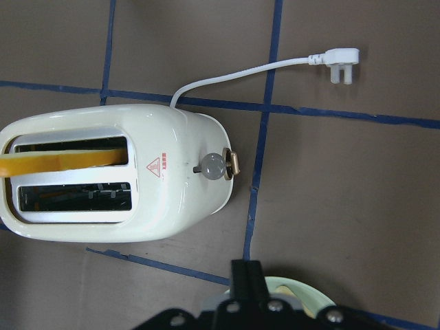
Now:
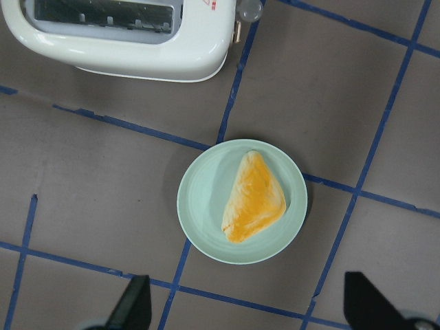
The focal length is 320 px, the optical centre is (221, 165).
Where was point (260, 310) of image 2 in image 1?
out of view
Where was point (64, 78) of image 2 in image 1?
hidden
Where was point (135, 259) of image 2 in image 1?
out of view
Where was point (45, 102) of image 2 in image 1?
[80, 246]
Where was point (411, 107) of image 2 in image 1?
out of view
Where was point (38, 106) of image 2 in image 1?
[75, 251]
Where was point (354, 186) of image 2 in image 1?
[433, 326]
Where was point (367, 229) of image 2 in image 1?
out of view
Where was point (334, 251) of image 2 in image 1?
out of view
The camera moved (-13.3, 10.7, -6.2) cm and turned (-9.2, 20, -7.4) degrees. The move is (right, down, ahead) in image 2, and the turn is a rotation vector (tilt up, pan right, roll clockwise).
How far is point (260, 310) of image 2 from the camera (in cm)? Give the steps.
Match in image 1: out of view, so can't triangulate
Depth by eye ≈ 54.7 cm
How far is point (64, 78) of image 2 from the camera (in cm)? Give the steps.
Match in image 1: hidden, so can't triangulate
Depth by eye ≈ 46.0 cm
